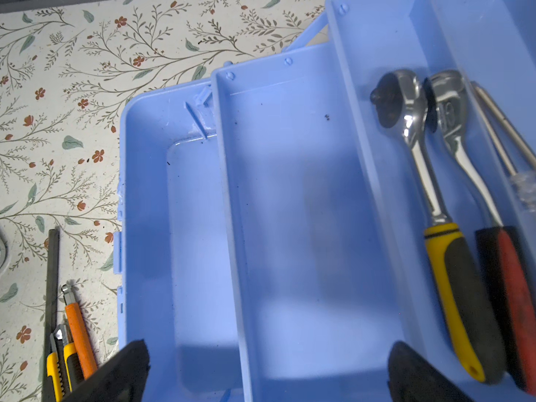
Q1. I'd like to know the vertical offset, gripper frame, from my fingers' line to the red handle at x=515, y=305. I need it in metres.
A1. up: 0.008 meters

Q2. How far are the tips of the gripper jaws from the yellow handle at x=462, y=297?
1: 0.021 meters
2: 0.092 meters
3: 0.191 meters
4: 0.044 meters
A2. 2

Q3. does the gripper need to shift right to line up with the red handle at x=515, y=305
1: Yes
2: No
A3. 1

